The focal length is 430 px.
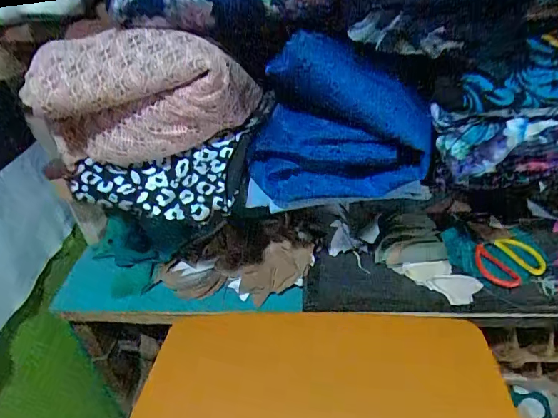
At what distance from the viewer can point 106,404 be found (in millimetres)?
1025

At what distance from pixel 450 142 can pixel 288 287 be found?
1.343ft

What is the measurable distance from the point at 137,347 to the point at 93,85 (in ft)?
2.222

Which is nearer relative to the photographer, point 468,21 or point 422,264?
point 468,21

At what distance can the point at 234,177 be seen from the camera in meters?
0.710

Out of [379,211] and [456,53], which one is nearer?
[456,53]

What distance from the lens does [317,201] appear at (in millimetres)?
669

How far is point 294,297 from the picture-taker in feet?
2.709

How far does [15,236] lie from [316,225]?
1.936 ft

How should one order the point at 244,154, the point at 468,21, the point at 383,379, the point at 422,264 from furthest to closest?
the point at 422,264, the point at 244,154, the point at 383,379, the point at 468,21

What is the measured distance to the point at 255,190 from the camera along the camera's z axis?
2.297ft

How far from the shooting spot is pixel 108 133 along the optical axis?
0.636 meters

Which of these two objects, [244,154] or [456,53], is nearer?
[456,53]

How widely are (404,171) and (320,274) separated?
307 mm

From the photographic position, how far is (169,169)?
2.246 feet

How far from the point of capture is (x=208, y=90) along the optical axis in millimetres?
569

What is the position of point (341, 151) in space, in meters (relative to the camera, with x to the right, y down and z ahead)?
(0.087, -0.080, 0.599)

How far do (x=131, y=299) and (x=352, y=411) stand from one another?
478mm

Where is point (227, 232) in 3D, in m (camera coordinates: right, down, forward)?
(-0.106, 0.048, 0.896)

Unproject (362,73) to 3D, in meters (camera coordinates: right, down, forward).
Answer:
(0.109, -0.178, 0.565)

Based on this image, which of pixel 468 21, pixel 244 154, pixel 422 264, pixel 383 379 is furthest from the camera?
pixel 422 264

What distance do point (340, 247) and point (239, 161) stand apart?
1.013ft

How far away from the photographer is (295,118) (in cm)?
62.7
